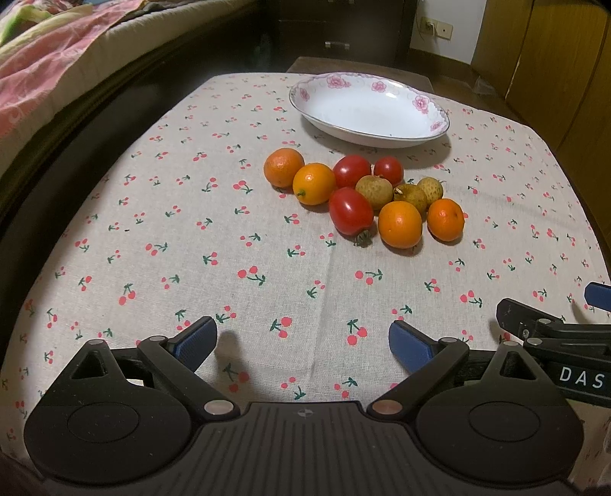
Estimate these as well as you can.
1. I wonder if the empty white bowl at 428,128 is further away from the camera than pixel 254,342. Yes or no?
Yes.
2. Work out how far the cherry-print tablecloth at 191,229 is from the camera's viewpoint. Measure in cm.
Looks like 21.2cm.
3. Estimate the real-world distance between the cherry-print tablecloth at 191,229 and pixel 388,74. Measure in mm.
Close to 493mm.
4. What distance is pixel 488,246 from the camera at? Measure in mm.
Maybe 213mm.
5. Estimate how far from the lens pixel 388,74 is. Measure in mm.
Close to 462mm.
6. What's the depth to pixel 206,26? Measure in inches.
Its depth is about 17.4in.
